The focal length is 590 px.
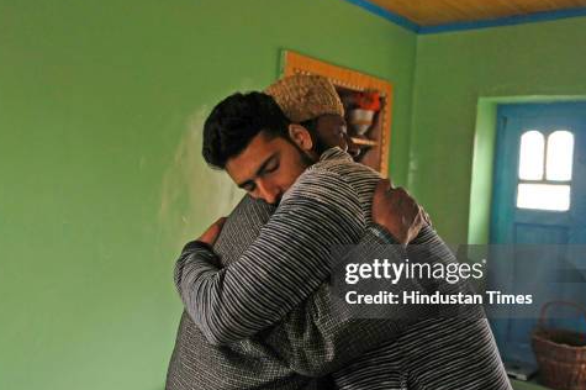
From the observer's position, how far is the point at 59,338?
1525 millimetres

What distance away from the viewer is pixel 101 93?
158 cm

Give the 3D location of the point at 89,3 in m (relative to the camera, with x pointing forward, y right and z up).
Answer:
(1.53, -0.53, 0.50)

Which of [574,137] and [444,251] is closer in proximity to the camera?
[444,251]

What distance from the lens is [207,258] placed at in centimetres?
97

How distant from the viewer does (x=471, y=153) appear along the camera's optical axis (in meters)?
2.83

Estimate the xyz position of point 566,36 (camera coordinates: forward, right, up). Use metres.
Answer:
(2.58, 1.16, 0.67)

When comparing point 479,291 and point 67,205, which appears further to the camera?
point 67,205

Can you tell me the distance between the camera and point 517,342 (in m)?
2.87

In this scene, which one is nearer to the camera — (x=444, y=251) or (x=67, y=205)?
(x=444, y=251)

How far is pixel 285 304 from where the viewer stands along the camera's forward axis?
2.58ft

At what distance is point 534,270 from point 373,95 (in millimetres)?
1100

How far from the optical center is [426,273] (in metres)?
0.87

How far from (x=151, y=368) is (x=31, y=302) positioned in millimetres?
486

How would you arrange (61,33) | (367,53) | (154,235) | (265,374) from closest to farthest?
(265,374)
(61,33)
(154,235)
(367,53)

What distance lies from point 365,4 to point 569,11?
0.85 meters

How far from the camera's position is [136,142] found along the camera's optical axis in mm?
1683

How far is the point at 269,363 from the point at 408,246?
262 mm

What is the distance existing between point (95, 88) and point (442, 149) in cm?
183

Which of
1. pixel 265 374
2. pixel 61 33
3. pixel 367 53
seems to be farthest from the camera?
pixel 367 53

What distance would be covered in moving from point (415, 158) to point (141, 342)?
5.67ft

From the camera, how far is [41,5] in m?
1.42

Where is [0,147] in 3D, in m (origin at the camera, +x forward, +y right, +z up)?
(1.36, -0.69, 0.11)
